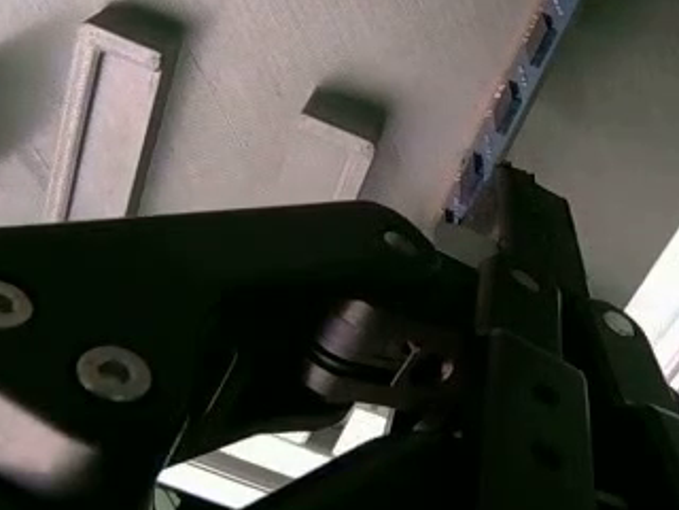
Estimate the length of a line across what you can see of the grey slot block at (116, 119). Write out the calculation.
Actual size ≈ 1.9 cm
Endpoints: (65, 109), (157, 127)
Size in the image = √((157 − 65)² + (127 − 109)²) = 94 px
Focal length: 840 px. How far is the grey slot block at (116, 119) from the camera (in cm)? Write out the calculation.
Distance from the camera = focal length × actual size ÷ size in the image = 840 × 1.9 ÷ 94 = 17.0 cm
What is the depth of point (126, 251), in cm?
9.1
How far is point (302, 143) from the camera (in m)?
0.18
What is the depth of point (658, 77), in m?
0.18
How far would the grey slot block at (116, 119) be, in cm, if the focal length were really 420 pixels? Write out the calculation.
Distance from the camera = focal length × actual size ÷ size in the image = 420 × 1.9 ÷ 94 = 8.5 cm
